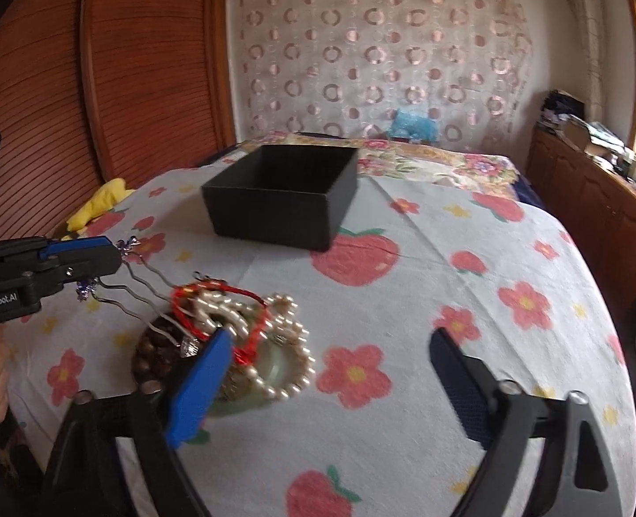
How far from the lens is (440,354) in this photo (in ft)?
0.302

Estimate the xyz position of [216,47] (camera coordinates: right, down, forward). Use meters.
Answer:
(-0.531, -1.069, 1.003)

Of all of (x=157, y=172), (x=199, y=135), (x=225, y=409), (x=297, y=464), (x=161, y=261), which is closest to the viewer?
(x=297, y=464)

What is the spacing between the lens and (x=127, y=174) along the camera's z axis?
2.624ft

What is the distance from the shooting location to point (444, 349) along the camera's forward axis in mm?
88

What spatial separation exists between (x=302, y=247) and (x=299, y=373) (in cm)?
12.2

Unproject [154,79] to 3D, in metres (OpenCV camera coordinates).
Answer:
(-0.666, -0.710, 0.767)

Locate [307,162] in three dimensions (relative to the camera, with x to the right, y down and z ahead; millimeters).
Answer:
(-14, -116, 316)

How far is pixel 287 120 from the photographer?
6.766 feet

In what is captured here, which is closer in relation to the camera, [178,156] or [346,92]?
[178,156]

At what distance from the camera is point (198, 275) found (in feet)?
0.745

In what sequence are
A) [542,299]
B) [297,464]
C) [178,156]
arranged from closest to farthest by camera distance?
[297,464], [542,299], [178,156]

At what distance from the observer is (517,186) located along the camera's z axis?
95.2 cm

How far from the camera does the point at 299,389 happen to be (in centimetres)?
14.6

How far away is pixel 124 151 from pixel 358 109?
1.675 m

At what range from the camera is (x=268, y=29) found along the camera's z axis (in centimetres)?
156.8

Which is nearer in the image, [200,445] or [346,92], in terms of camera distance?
[200,445]

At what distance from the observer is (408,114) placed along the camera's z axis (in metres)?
1.779

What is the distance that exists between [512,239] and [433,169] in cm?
97.3

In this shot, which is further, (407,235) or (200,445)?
(407,235)

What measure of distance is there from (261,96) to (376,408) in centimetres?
239.4

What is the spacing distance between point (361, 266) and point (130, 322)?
20.5cm

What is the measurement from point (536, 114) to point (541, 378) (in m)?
2.273
